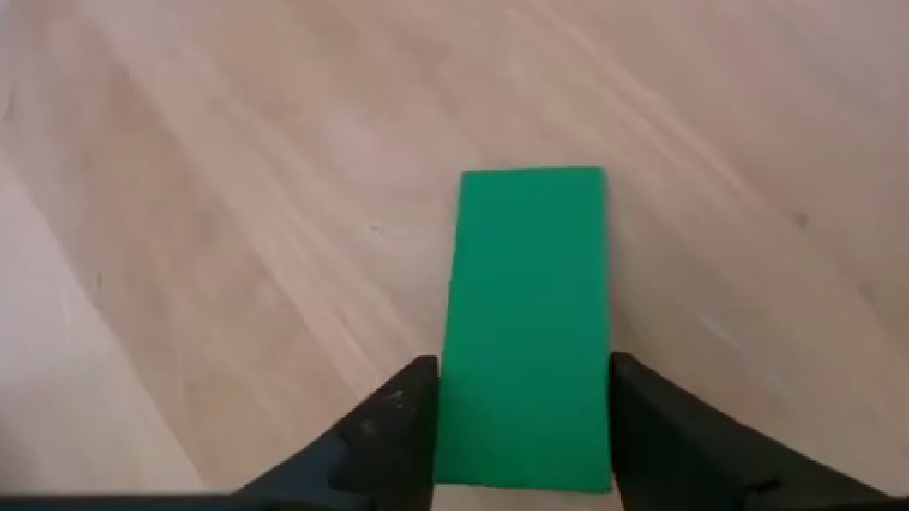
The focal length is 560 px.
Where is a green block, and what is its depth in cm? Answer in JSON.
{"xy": [523, 405], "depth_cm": 9.5}
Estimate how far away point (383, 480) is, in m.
0.062
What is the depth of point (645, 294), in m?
0.108
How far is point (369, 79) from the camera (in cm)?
12.8
